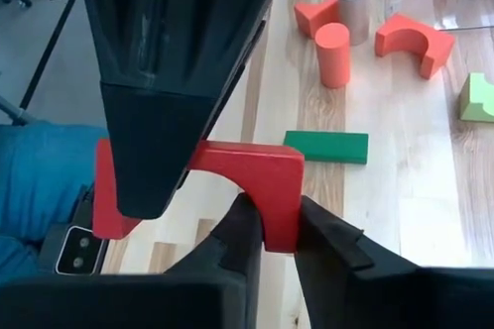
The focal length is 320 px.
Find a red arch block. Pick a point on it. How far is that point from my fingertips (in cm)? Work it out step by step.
Where the fingertips would meet: pixel (277, 207), depth ≈ 10.9 cm
Red arch block: pixel (405, 36), depth ≈ 30.2 cm
Forward = object depth − fingertip depth = 30.2 − 10.9 = 19.3 cm
Right of the fingertips ≈ 14.1 cm
Down from the fingertips ≈ -13.0 cm
Straight-line distance = √(forward² + right² + down²) = √(19.3² + 14.1² + (-13.0)²) = 27.2 cm
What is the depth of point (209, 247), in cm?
6.8
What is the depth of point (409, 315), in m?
0.04
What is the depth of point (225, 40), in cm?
7.1
